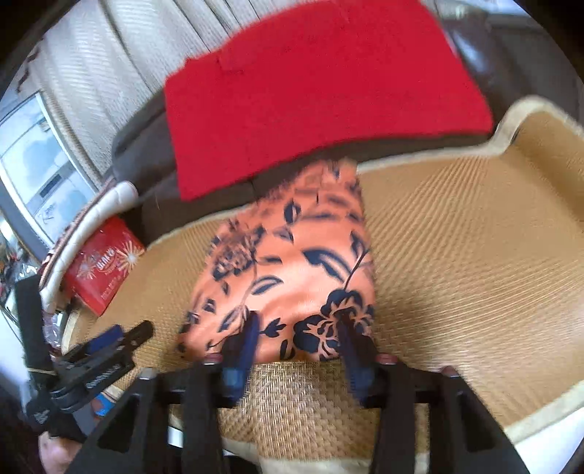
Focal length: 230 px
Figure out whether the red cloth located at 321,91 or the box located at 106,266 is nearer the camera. Pretty sure it's the red cloth.
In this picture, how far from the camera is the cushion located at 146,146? The cushion located at 146,146 sits about 59.6cm away.
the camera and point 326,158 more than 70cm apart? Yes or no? No
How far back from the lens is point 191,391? The depth is 5.7cm.
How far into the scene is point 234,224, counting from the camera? Somewhere near 29.4cm.
